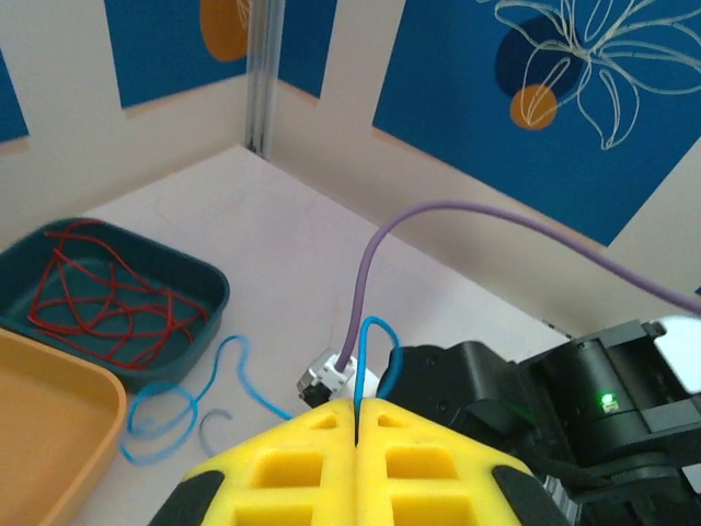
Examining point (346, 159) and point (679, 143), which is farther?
point (346, 159)

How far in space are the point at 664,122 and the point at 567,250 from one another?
0.213m

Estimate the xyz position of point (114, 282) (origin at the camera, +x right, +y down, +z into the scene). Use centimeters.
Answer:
(-29.8, 2.5, 53.9)

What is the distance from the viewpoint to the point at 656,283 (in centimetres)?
61.5

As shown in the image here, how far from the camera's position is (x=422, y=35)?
62.1 cm

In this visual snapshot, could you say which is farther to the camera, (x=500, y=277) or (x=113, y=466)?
(x=500, y=277)

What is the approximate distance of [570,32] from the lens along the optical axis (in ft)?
1.726

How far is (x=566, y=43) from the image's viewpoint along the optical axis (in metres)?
0.533

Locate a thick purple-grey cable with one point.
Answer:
(494, 213)

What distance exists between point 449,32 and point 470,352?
0.532 metres

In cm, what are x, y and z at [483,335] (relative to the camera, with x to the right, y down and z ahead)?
(19.1, 10.6, 61.9)

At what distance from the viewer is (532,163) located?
0.625m

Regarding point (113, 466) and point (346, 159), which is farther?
point (346, 159)

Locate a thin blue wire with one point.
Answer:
(362, 368)

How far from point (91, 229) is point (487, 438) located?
51.6 cm

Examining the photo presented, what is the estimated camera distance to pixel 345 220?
74.0 centimetres

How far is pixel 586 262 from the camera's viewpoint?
65.4 cm

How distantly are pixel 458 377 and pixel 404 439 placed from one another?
0.512 feet

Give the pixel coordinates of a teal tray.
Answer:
[181, 345]

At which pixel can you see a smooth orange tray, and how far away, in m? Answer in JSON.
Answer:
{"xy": [38, 433], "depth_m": 0.404}

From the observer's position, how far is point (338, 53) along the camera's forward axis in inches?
27.70
